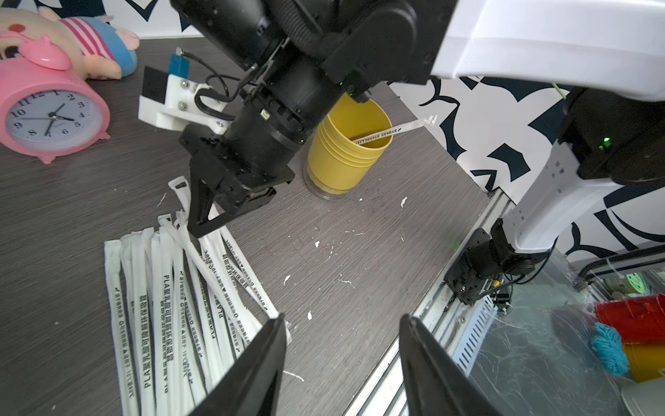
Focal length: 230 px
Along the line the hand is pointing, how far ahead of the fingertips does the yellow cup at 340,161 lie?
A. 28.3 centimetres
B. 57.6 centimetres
A. 28.3 centimetres
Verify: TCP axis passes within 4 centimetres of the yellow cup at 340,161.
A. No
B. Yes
B. Yes
